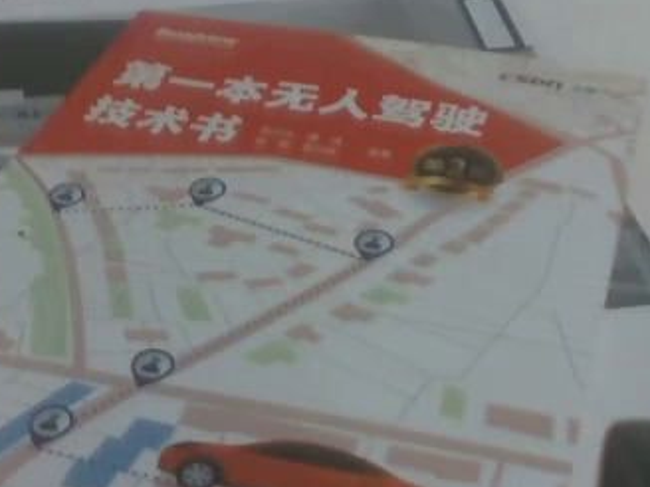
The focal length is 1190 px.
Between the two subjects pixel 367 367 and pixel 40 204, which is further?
pixel 40 204

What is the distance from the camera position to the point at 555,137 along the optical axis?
37.2 cm

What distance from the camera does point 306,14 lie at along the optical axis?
18.45 inches

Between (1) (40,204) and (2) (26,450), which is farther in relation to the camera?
(1) (40,204)

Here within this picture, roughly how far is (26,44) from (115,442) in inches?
8.83

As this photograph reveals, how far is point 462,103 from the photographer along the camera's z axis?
38.5 cm

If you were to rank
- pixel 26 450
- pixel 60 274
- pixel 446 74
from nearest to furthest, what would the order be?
pixel 26 450 → pixel 60 274 → pixel 446 74

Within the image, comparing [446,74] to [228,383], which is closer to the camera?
[228,383]

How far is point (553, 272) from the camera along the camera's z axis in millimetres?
323

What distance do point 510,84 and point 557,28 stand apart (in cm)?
7.9

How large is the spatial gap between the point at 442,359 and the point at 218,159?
104 mm

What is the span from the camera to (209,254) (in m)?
0.325

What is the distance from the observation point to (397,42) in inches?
16.37

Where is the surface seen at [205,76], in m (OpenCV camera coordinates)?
(-0.040, -0.056, 0.397)

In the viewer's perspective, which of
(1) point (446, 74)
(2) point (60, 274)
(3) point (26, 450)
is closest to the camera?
(3) point (26, 450)

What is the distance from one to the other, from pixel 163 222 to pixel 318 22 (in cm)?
15.7

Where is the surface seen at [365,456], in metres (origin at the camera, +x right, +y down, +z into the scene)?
(0.009, 0.048, 0.269)

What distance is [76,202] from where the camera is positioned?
0.342 m

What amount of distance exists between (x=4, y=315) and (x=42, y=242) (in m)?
0.031

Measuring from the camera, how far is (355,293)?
31.3 centimetres

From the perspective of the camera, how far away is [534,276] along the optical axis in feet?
1.055

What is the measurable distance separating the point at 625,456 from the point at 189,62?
311 millimetres

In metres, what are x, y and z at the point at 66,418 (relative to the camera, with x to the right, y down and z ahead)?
(-0.060, 0.041, 0.275)
